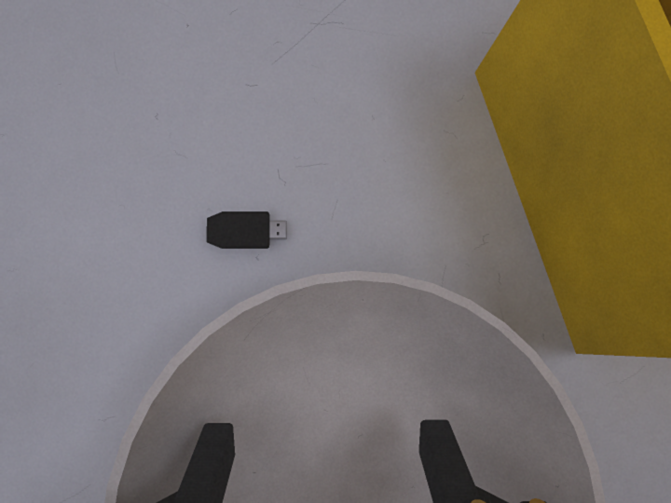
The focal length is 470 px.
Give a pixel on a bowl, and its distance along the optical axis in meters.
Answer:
(358, 400), 0.180 meters

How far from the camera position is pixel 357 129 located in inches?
8.10

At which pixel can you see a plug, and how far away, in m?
[244,230], 0.188 m

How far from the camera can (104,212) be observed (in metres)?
0.192

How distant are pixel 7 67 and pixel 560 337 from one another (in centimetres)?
26.2

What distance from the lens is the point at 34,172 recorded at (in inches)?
7.59

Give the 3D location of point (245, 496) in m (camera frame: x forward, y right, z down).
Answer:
(0.170, -0.033, 0.089)

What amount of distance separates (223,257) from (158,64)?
0.092 m

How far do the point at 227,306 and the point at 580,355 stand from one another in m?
0.146

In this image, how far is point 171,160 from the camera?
0.198m

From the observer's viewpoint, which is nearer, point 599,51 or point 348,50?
point 599,51

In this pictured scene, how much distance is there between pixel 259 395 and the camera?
172 millimetres

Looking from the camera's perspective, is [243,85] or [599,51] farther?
[243,85]

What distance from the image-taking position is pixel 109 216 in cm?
19.1

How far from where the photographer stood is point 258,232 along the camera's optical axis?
0.619ft

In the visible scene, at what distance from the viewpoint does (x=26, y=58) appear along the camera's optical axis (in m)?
0.202

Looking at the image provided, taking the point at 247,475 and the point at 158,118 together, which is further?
the point at 158,118

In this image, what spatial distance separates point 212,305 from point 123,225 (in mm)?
50

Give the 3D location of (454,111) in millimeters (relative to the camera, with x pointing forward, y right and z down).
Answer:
(210, 54, -63)
